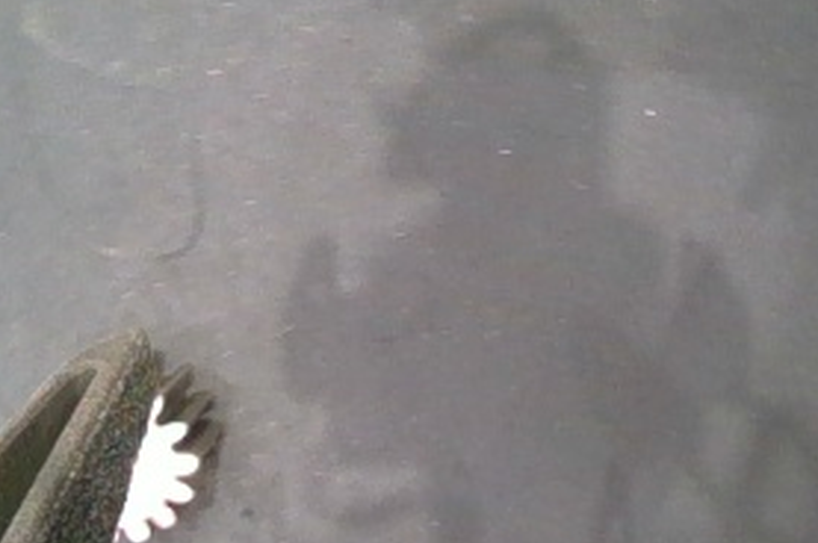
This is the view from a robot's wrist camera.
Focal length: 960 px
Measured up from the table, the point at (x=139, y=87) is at 0 cm.
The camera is 27 cm above the table.
